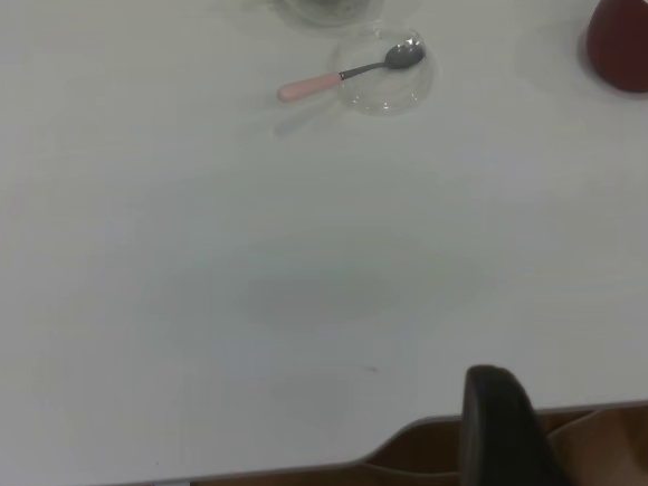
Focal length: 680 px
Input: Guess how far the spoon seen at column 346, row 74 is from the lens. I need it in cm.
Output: Roughly 58 centimeters.
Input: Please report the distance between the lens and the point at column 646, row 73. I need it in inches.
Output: Roughly 22 inches.
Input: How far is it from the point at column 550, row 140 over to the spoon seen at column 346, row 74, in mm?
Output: Roughly 175 millimeters.
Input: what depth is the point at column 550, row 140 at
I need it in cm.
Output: Roughly 56 centimeters.
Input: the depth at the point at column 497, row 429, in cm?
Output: Roughly 10 centimeters.
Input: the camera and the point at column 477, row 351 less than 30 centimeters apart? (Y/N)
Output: N.
